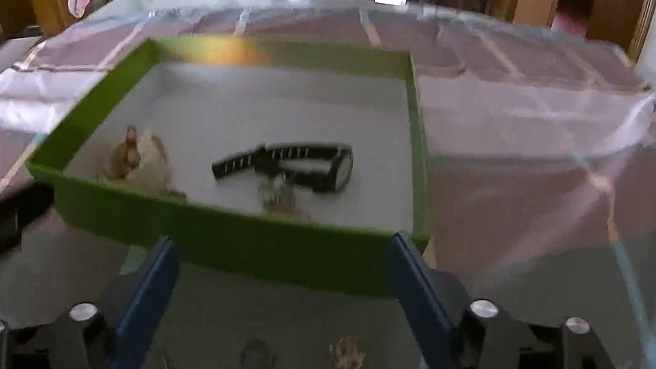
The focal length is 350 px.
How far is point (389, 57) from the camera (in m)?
0.310
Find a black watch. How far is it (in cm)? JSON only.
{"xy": [266, 160], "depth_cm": 28.3}
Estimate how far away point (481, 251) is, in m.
0.226
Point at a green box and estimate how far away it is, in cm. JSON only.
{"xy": [269, 247], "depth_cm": 19.1}
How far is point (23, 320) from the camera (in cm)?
18.9
